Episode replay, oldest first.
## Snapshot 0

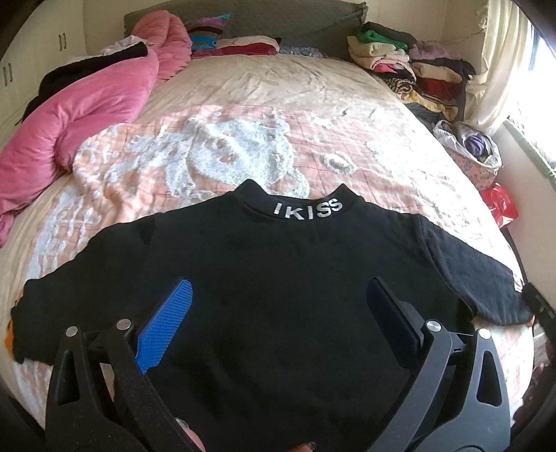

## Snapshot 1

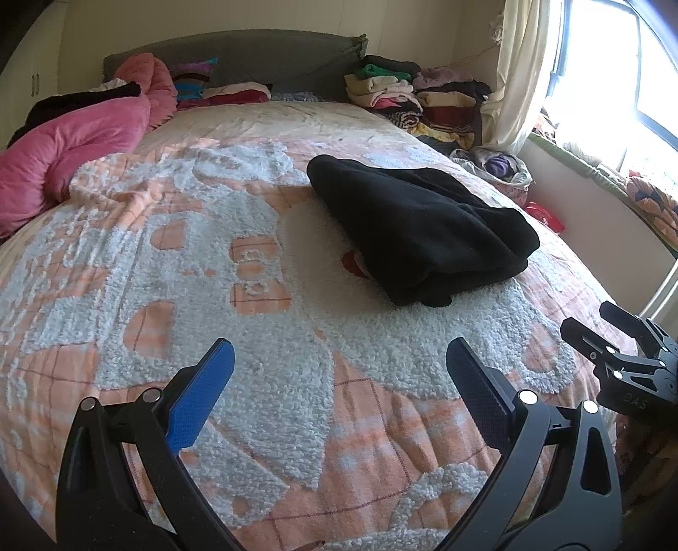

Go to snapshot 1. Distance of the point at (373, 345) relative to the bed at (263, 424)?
90 mm
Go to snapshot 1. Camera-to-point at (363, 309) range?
200 mm
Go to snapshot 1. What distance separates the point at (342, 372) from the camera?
155 mm
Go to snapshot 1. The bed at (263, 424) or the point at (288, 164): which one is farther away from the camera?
the point at (288, 164)
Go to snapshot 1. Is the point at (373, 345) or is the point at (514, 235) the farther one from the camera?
the point at (514, 235)
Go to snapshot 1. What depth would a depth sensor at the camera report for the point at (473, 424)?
135 mm
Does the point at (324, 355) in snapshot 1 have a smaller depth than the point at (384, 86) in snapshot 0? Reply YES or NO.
YES
